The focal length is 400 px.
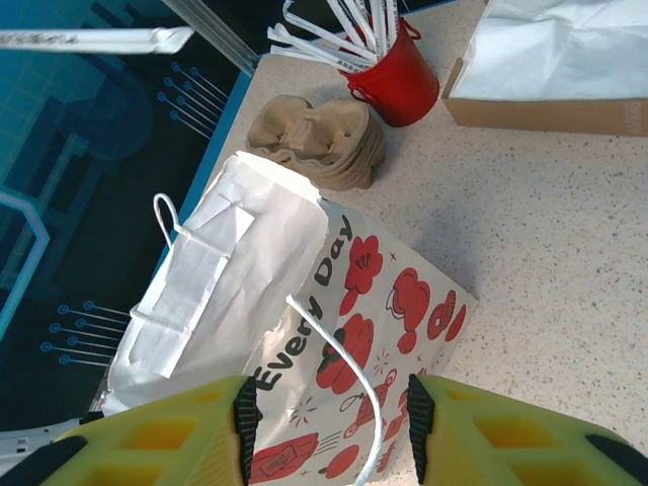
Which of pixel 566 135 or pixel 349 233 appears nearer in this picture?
pixel 349 233

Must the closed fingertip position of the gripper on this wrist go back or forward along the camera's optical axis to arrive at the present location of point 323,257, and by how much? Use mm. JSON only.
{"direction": "forward", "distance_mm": 125}

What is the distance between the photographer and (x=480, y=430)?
6.9 cm

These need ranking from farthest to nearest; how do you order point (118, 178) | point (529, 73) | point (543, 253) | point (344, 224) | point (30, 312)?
point (118, 178), point (30, 312), point (529, 73), point (543, 253), point (344, 224)

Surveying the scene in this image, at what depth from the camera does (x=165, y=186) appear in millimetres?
856

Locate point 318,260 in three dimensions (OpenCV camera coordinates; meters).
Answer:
(-0.004, 0.007, 0.215)

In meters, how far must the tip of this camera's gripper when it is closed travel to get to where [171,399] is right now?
0.04

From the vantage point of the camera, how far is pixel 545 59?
0.41 m

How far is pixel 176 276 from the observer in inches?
12.24

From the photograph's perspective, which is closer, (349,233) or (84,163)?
(349,233)

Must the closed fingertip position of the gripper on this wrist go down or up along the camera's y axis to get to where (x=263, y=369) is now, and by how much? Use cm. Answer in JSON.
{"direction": "down", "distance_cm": 3.3}

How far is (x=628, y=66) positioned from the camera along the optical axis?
1.169 ft

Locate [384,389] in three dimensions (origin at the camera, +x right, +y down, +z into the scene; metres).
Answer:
(0.047, 0.113, 0.314)

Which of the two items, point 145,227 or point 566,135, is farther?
point 145,227

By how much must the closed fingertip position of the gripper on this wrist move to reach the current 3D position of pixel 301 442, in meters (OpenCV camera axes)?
(-0.018, 0.096, 0.170)

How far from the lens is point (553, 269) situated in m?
0.38

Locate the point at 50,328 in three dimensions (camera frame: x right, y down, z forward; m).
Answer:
(-0.514, 0.152, 0.732)

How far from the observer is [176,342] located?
12.60 inches

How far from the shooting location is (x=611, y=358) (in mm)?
327

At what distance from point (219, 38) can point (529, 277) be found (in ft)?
2.69

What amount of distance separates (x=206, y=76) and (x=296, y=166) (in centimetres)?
51.2

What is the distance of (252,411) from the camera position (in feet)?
0.30

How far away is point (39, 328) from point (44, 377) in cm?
9.5

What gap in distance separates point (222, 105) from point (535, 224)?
76.0cm

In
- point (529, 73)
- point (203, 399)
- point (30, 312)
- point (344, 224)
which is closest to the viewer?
point (203, 399)

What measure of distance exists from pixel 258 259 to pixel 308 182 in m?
0.13

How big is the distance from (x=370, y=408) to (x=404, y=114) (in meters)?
0.39
